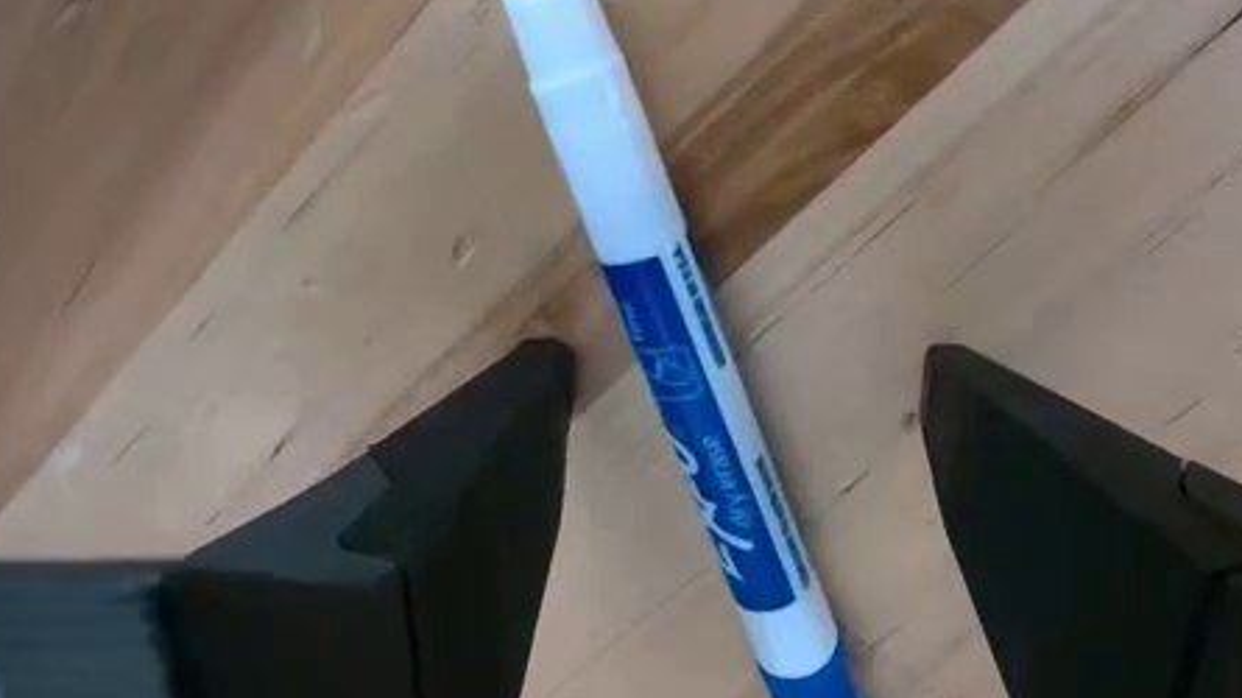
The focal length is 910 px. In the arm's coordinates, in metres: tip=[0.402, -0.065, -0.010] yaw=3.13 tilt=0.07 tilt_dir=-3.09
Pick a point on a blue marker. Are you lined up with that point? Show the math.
Blue marker: pixel (682, 392)
Where the gripper would land: (764, 388)
Offset right in the picture ≈ -0.012 m
Offset up in the picture ≈ 0.014 m
Picture right, in the arm's axes = (cos(yaw), sin(yaw)) = (cos(3.13), sin(3.13)) = (-1.000, 0.012)
Picture up, in the arm's axes = (-sin(yaw), cos(yaw)) = (-0.012, -1.000)
Move = offset right × picture right + offset up × picture up = -0.012 × (-1.000, 0.012) + 0.014 × (-0.012, -1.000) = (0.012, -0.014) m
Target = tip + move = (0.402, -0.065) + (0.012, -0.014) = (0.414, -0.079) m
Distance to move = √(0.012² + (-0.014)²) = 0.018 m
Lined up (within 0.02 m)? 0.018 < 0.02, so yes
